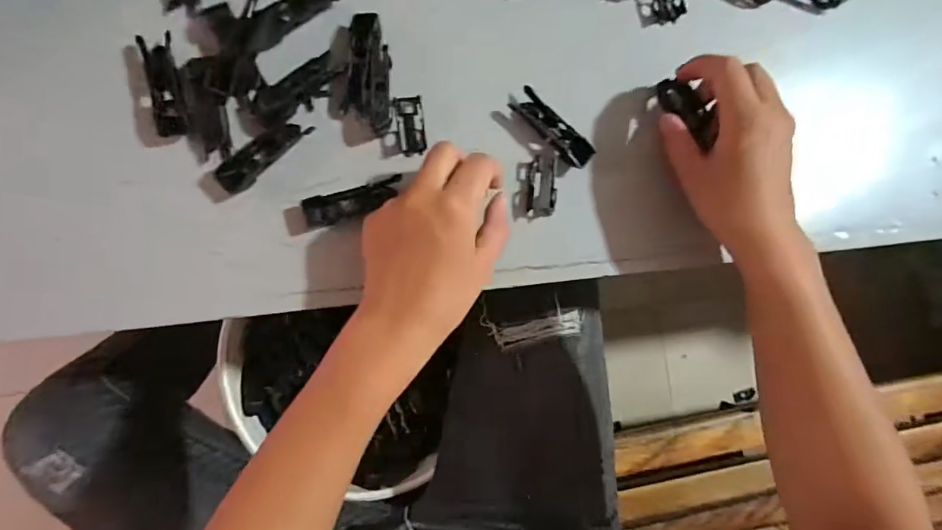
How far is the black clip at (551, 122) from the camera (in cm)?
33.4
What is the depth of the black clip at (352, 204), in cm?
31.6
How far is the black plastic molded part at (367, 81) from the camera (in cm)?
31.4
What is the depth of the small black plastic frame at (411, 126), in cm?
32.7
